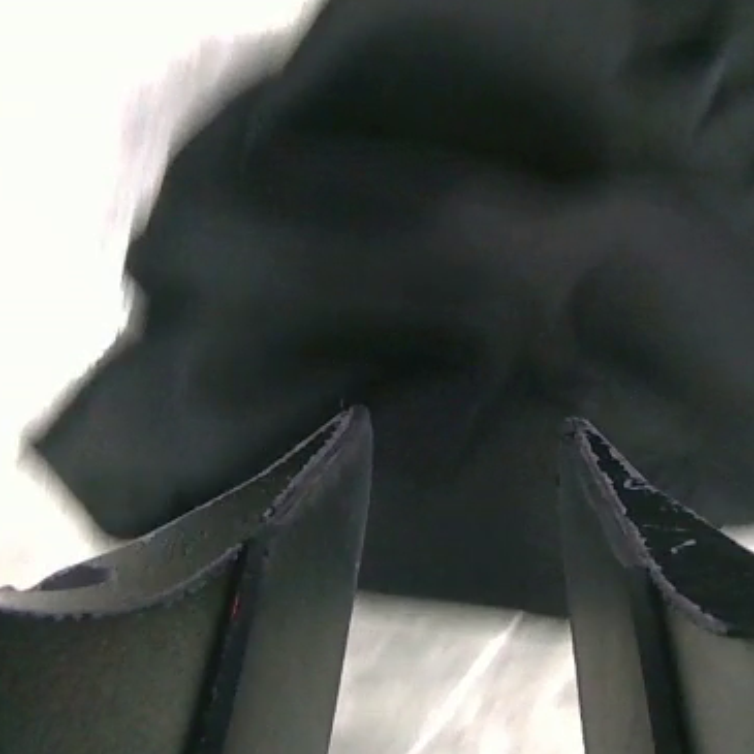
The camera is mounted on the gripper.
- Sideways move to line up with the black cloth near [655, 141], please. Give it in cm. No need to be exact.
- That's 4 cm to the right.
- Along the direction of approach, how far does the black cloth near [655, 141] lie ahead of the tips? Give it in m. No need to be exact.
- 0.08 m from the fingertips.
